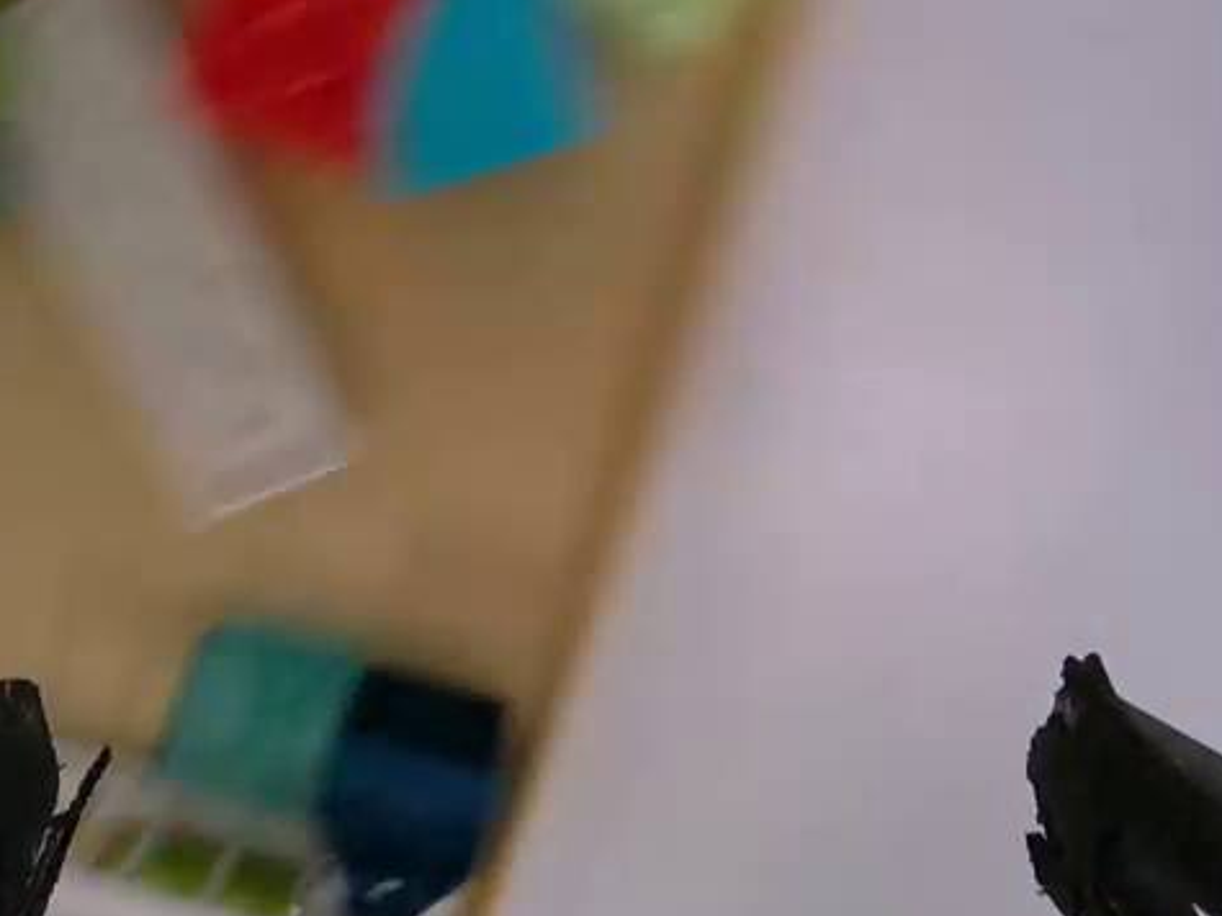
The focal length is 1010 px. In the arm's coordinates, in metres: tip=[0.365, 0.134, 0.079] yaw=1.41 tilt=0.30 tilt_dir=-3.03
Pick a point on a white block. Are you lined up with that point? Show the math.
White block: at (181, 243)
Where the gripper would land: (580, 466)
Gap right in the image ~ -0.069 m
Gap up in the image ~ 0.045 m
Image right, in the arm's axes = (cos(yaw), sin(yaw)) = (cos(1.41), sin(1.41)) = (0.160, 0.987)
Image up, in the arm's axes = (-sin(yaw), cos(yaw)) = (-0.987, 0.160)
Move = gap right * image right + gap up * image up = -0.069 * (0.160, 0.987) + 0.045 * (-0.987, 0.160) = (-0.055, -0.061) m
New position = tip + move = (0.365, 0.134) + (-0.055, -0.061) = (0.310, 0.073) m
Distance to move = sqrt((-0.055)**2 + (-0.061)**2) = 0.082 m
Lined up (within 0.02 m)? 0.082 >= 0.02, so no
